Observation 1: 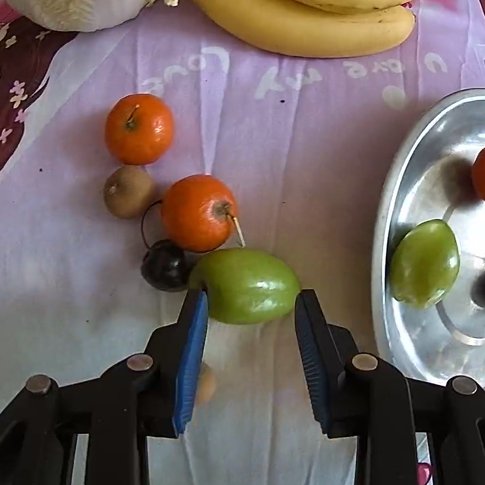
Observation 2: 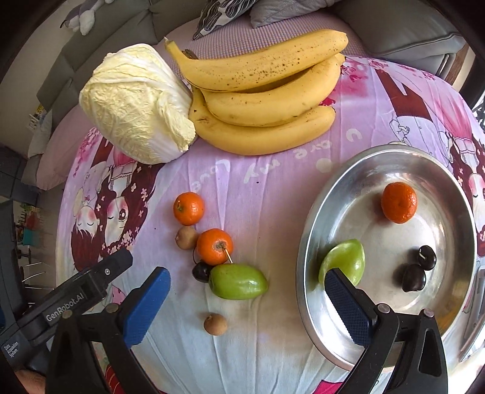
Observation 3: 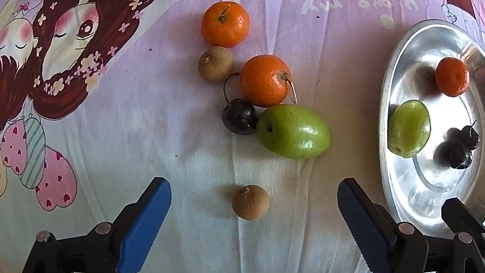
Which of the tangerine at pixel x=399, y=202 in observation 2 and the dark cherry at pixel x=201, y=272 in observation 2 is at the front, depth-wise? the tangerine
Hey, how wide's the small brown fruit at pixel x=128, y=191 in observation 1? around 2.7 centimeters
